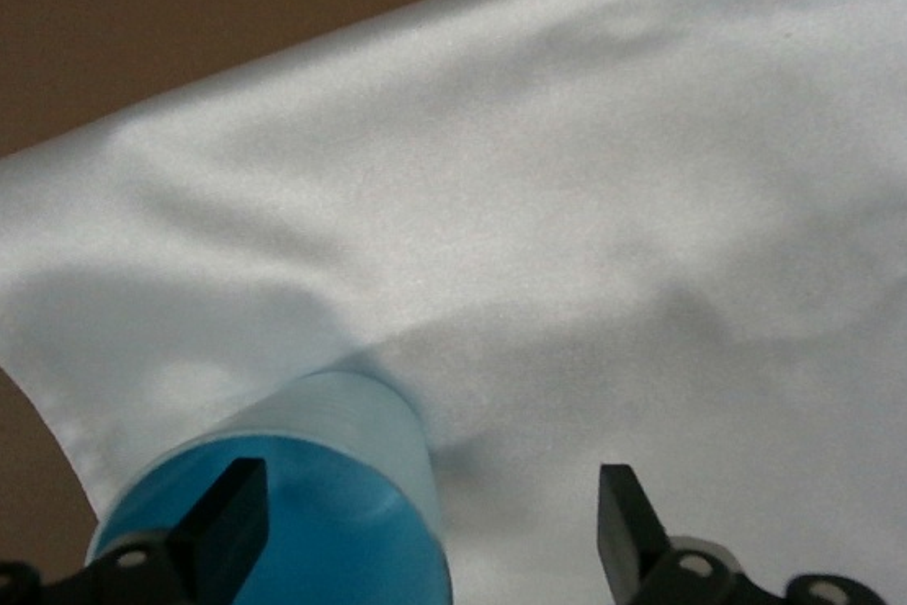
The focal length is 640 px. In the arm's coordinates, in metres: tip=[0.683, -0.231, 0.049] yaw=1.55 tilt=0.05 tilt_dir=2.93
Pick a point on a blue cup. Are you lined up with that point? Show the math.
Blue cup: at (322, 548)
Where the gripper would land: (432, 498)
Offset right in the picture: about -0.038 m
Offset up in the picture: about -0.033 m
Picture right, in the arm's axes = (cos(yaw), sin(yaw)) = (cos(1.55), sin(1.55)) = (0.021, 1.000)
Picture up, in the arm's axes = (-sin(yaw), cos(yaw)) = (-1.000, 0.021)
Move = offset right * picture right + offset up * picture up = -0.038 * (0.021, 1.000) + (-0.033) * (-1.000, 0.021) = (0.032, -0.039) m
New position = tip + move = (0.683, -0.231) + (0.032, -0.039) = (0.715, -0.270) m
Distance to move = sqrt(0.032^2 + (-0.039)^2) = 0.050 m
Lined up (within 0.02 m)? 0.050 >= 0.02, so no
